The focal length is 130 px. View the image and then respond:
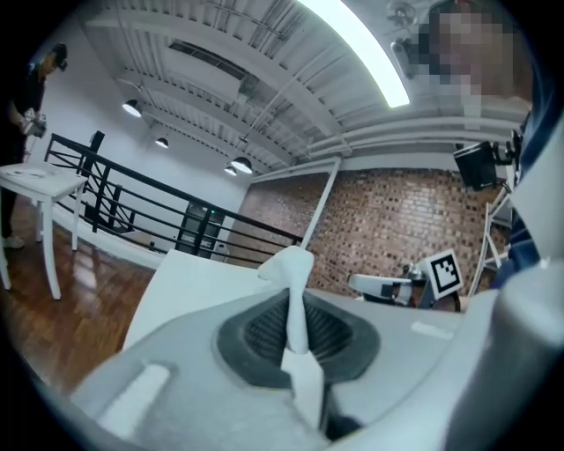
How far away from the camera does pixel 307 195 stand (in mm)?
2637

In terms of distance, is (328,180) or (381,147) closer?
(381,147)

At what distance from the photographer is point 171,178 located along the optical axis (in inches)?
160.75

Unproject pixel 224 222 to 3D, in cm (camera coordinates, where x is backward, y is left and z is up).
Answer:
(-592.4, 298.3, -3.1)

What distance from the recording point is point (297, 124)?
221.0 cm

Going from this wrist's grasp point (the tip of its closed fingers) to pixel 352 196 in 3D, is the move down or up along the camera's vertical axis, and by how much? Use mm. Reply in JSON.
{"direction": "up", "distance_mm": 422}

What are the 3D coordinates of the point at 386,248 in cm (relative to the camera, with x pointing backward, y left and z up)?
(-124.8, -110.1, -30.2)

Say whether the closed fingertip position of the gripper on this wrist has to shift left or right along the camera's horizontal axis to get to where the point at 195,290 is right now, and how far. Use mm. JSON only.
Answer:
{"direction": "left", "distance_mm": 326}

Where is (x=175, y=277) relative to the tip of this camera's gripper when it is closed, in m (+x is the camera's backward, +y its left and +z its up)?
(-0.258, 0.405, -0.148)

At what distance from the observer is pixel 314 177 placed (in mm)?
2671

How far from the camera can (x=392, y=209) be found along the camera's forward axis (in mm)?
1311

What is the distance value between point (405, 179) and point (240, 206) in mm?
5837

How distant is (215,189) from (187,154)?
1875 millimetres

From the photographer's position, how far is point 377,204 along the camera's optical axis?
1.479 meters

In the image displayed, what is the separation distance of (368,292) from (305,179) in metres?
2.954

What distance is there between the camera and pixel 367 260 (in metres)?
1.387

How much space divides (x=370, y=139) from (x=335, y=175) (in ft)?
2.604

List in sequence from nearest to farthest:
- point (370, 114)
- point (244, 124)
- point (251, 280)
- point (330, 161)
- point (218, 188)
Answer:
point (251, 280)
point (370, 114)
point (330, 161)
point (244, 124)
point (218, 188)

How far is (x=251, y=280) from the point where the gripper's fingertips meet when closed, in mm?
602

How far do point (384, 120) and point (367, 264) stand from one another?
1990mm

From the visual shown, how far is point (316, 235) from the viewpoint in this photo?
7.011 ft

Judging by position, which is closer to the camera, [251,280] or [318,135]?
[251,280]

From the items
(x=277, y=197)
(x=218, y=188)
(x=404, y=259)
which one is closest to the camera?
(x=404, y=259)

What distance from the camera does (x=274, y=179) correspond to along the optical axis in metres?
4.226

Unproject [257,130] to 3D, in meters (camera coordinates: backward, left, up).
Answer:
(-2.852, 0.725, 2.258)

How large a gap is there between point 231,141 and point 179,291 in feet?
16.178

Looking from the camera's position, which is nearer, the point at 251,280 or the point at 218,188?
the point at 251,280
